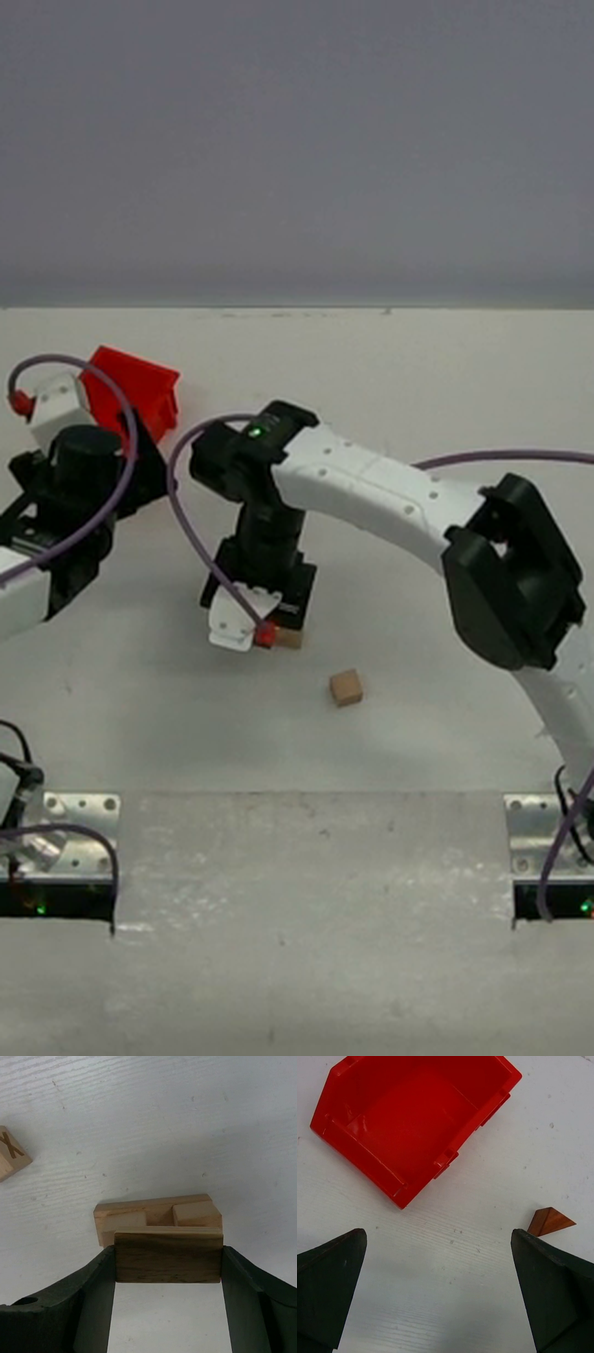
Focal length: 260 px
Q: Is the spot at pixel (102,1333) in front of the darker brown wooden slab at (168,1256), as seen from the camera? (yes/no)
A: yes
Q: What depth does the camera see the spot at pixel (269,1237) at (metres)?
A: 0.220 m, roughly.
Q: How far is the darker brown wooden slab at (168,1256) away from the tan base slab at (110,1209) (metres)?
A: That's roughly 0.075 m.
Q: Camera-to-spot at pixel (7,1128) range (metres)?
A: It's 0.185 m away.
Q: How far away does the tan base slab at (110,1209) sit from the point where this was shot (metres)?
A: That's 0.192 m.
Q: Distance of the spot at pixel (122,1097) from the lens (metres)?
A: Around 0.179 m.
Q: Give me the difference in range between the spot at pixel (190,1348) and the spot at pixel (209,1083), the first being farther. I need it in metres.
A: About 0.083 m further away.
